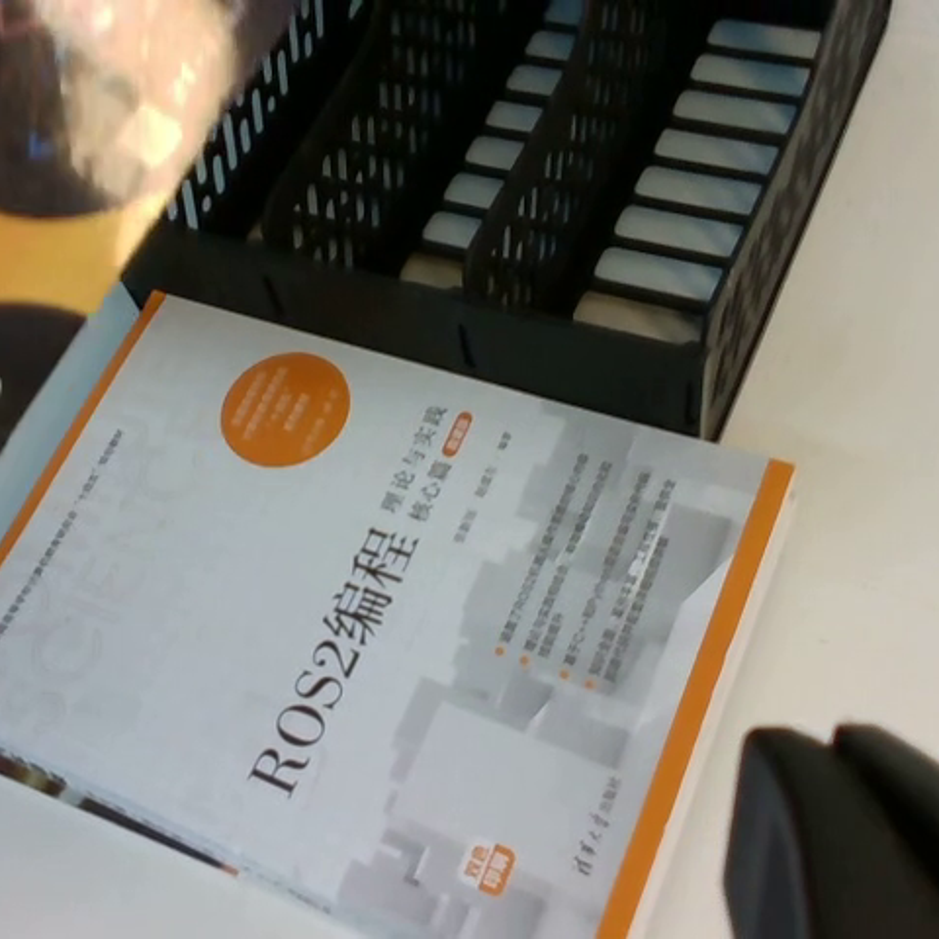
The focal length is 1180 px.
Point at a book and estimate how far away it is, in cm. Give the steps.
Location: (378, 630)
Opposite edges: (30, 498), (702, 745)
Size in the image = sqrt((702 - 30)^2 + (745 - 498)^2) = 716 px
True size: about 26.3 cm
Depth = focal length * true size / size in the image = 1180 * 26.3 / 716 = 43.3 cm
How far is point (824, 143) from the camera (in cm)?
48.2
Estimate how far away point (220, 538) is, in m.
0.436
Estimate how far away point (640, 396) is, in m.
0.408
